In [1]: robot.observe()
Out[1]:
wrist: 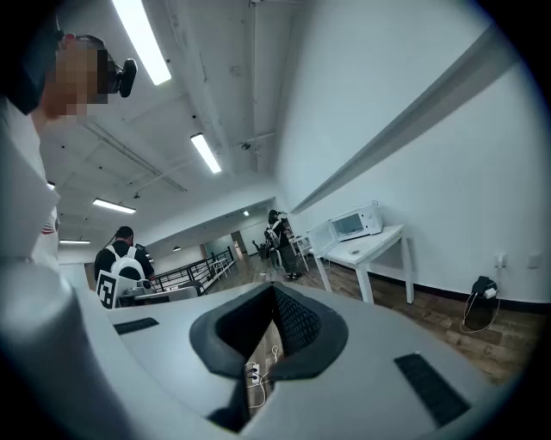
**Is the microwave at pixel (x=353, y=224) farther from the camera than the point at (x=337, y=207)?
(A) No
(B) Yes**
(A)

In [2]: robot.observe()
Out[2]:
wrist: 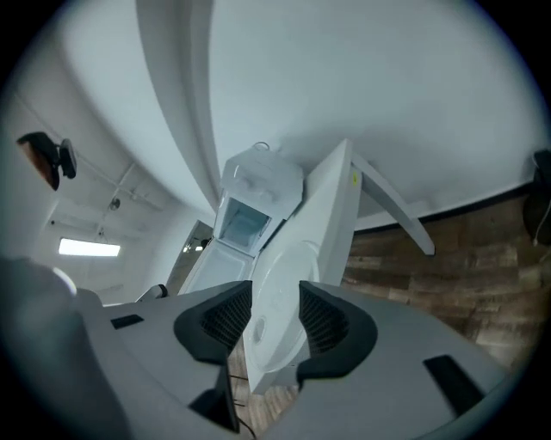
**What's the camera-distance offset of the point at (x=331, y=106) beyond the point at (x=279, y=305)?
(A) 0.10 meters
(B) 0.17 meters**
(A)

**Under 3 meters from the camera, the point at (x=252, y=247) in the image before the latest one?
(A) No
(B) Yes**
(A)

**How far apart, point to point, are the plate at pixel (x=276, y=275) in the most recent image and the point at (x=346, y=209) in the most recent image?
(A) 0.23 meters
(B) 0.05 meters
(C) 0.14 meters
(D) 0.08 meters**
(A)

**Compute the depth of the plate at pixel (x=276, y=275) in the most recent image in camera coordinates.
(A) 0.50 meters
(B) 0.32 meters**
(B)

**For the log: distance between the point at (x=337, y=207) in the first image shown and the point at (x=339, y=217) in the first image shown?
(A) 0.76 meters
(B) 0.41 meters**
(A)

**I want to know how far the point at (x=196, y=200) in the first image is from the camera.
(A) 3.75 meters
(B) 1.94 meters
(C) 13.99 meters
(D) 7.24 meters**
(A)

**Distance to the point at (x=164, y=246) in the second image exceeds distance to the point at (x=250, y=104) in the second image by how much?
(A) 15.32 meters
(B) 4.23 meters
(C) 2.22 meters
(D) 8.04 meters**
(C)

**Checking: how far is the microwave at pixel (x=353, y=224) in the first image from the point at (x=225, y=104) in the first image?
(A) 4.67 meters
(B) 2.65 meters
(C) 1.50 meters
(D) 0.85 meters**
(B)

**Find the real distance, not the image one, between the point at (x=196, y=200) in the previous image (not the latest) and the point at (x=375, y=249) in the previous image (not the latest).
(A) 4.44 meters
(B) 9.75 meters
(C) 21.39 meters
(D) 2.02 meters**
(A)

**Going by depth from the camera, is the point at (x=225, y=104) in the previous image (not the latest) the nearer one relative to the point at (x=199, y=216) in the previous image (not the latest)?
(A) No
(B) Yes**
(B)

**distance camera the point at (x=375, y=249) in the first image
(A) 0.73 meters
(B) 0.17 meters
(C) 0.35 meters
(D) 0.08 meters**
(A)

